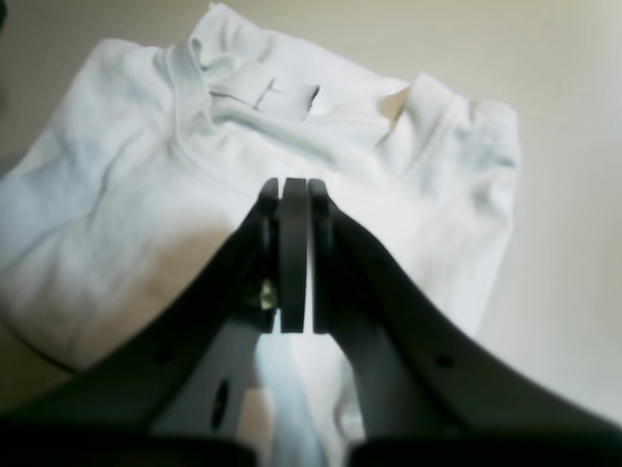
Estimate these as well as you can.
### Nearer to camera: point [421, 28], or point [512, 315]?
point [512, 315]

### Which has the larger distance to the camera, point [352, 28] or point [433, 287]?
point [352, 28]

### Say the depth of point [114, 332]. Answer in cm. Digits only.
17.4

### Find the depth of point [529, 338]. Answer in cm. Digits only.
19.0

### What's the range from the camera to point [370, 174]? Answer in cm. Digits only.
22.3

